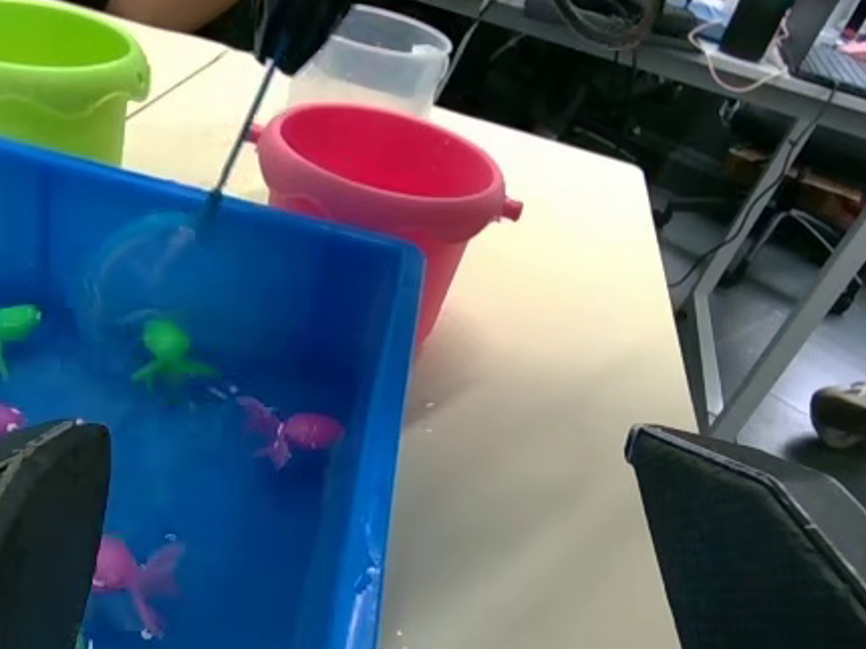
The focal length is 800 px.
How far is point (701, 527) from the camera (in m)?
0.084
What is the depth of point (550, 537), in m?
0.328
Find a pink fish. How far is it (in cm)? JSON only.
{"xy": [307, 430], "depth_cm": 30.6}
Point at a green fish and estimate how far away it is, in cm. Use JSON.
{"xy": [164, 335], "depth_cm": 32.1}
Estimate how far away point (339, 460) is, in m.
0.290
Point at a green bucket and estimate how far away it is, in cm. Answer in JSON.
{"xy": [39, 73], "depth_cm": 35.8}
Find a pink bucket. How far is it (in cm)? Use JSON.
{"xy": [339, 144], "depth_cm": 41.3}
